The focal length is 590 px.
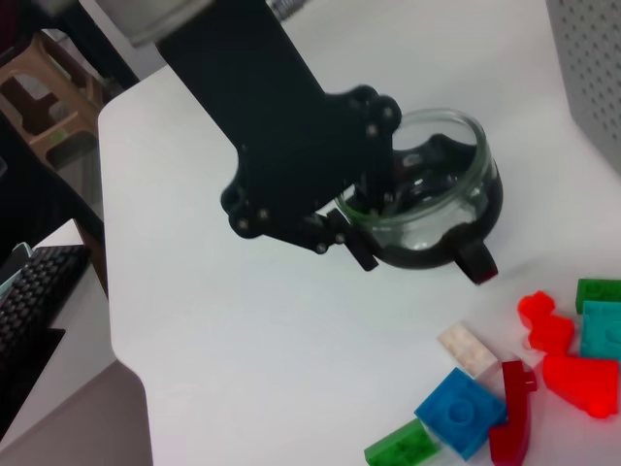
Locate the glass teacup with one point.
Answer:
[427, 204]

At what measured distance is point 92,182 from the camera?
8.688 feet

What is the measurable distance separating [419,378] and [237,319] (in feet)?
0.465

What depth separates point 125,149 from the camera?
63.2 cm

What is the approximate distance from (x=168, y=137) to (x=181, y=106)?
48 millimetres

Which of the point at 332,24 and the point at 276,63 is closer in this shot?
the point at 276,63

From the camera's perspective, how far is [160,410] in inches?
15.19

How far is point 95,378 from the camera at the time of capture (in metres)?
0.762

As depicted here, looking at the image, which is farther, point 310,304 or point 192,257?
point 192,257

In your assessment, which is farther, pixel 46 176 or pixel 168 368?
pixel 46 176

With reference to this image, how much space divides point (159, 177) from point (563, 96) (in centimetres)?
36.0

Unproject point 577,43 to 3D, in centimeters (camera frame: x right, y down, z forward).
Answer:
(13.1, -9.7, 29.9)

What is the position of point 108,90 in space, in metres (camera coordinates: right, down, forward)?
(-1.105, -0.773, 3.147)

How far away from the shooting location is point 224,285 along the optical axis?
43.2cm

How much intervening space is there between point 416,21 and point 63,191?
2.541 ft

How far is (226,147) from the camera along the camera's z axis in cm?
54.7

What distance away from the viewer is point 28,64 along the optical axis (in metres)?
2.650

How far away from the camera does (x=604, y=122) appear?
31.4cm
